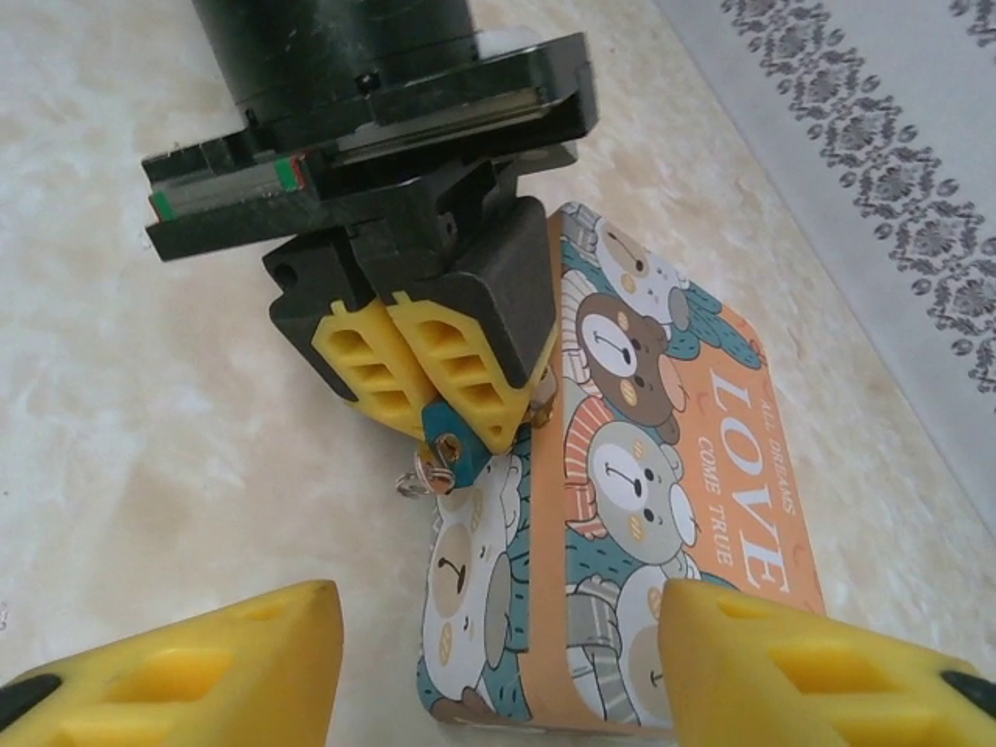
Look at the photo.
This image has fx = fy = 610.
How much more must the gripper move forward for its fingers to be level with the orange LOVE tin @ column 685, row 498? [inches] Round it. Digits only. 4
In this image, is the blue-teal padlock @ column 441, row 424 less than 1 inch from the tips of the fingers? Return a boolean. False
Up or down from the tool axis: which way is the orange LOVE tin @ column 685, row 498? down
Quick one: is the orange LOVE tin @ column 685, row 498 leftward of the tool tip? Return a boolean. False
